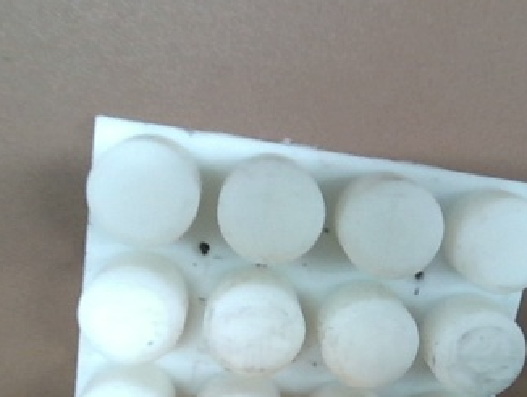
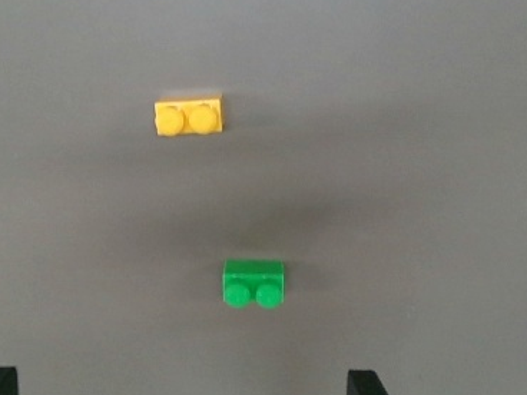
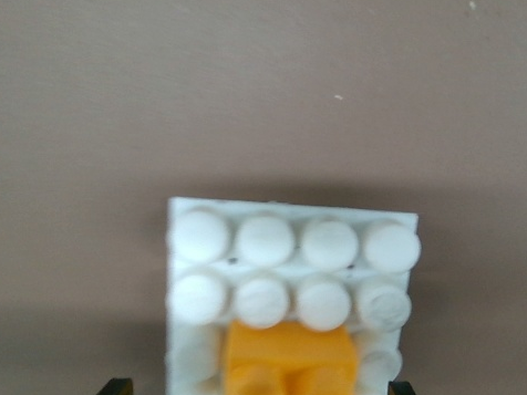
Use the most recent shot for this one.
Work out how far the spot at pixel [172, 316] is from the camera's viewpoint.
21.8cm
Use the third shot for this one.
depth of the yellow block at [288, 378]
19.3cm
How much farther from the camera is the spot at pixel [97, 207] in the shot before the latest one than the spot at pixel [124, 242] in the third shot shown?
35.9cm
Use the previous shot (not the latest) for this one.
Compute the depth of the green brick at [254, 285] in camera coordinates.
57.4cm
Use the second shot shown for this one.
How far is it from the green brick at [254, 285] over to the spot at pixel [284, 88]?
20.2cm
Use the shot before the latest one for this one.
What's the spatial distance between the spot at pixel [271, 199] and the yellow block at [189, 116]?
13.2cm
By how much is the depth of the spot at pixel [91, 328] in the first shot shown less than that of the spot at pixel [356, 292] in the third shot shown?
5.8cm
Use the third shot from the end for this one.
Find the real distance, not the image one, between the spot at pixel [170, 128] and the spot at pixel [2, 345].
8.1cm
